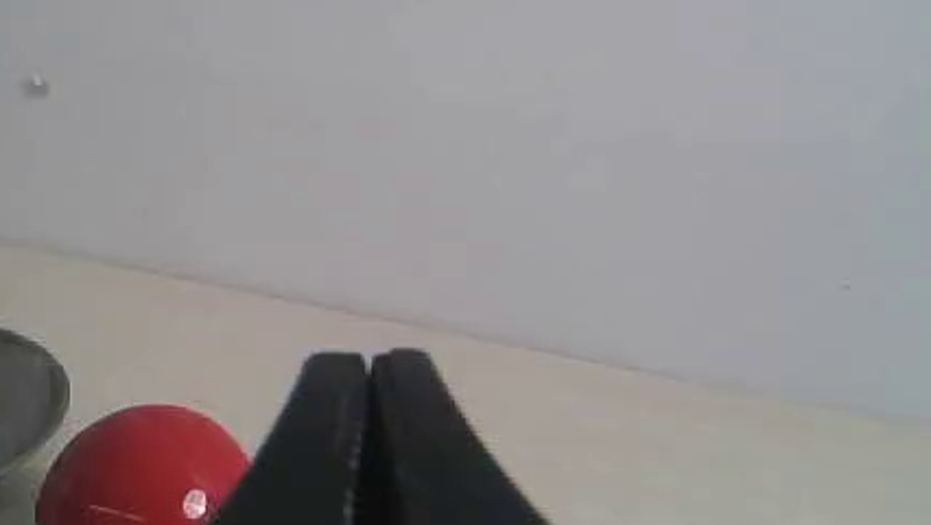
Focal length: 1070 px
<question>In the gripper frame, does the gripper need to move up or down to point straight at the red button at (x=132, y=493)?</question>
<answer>Down</answer>
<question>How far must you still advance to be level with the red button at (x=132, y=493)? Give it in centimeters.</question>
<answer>25.0 centimeters</answer>
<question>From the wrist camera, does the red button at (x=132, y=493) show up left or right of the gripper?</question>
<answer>Left</answer>
